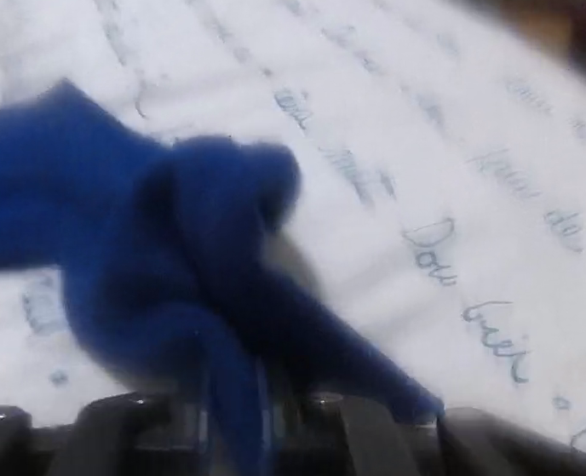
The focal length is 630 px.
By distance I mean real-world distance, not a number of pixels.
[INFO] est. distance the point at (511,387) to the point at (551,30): 148 cm
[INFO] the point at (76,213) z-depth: 22 cm
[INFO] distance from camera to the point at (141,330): 15 cm
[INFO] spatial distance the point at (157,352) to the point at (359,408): 7 cm
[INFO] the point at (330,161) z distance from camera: 27 cm
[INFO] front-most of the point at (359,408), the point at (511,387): The point at (359,408)
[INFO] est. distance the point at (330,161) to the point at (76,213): 11 cm
